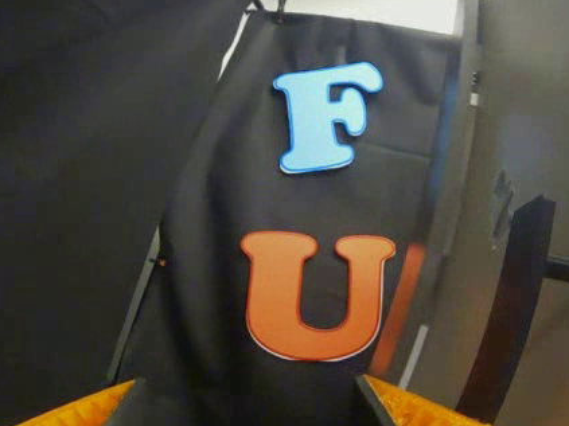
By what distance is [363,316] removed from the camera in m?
0.857

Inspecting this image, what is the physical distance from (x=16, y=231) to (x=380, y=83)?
913mm

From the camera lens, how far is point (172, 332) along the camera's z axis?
2.848 ft

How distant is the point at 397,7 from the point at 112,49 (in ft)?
4.890

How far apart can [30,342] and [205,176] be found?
0.552m

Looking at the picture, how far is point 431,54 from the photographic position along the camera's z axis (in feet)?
3.416

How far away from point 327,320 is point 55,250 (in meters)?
0.557

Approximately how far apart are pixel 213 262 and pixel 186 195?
0.181 meters

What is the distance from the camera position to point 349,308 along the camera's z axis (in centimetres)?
86.7

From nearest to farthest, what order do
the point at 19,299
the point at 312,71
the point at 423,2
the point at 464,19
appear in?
1. the point at 464,19
2. the point at 19,299
3. the point at 312,71
4. the point at 423,2

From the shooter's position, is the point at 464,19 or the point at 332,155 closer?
the point at 464,19

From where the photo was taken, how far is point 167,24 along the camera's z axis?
81.2 centimetres

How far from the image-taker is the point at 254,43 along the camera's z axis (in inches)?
43.23

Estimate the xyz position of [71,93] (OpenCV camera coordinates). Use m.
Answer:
(-0.359, -0.228, 0.638)

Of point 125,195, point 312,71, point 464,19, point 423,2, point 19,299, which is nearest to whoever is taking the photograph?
point 464,19

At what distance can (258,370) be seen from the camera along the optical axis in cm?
83.2

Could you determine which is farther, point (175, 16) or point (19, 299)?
point (175, 16)

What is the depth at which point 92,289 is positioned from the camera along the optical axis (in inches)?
30.29

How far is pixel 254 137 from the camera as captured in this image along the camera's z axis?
1002 millimetres

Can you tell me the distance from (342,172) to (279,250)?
0.843 ft

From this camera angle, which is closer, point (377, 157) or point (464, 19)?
point (464, 19)

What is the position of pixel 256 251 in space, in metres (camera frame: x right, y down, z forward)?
(-0.059, 0.094, 0.902)

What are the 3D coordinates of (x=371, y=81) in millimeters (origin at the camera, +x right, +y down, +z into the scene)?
(228, -384, 1047)
